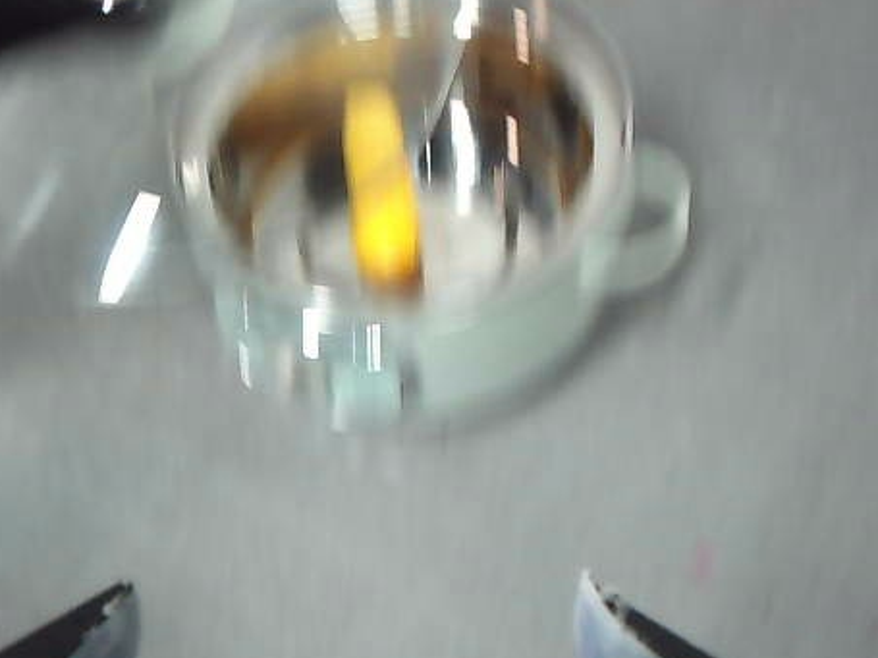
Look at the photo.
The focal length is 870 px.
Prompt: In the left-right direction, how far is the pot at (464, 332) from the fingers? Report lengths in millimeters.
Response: Around 45 millimeters to the right.

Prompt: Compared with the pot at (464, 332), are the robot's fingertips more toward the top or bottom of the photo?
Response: The robot's fingertips are closer to the bottom edge than the pot at (464, 332).

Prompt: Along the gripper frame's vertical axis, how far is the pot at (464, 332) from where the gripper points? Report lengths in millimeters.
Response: It's 32 millimeters down in the gripper's frame.

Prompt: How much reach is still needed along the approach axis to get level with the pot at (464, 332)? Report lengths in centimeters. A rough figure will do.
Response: The pot at (464, 332) is 29 centimeters ahead.

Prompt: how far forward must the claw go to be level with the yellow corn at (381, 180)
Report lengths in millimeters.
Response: 403 millimeters.

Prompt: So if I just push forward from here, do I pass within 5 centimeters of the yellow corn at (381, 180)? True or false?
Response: True.

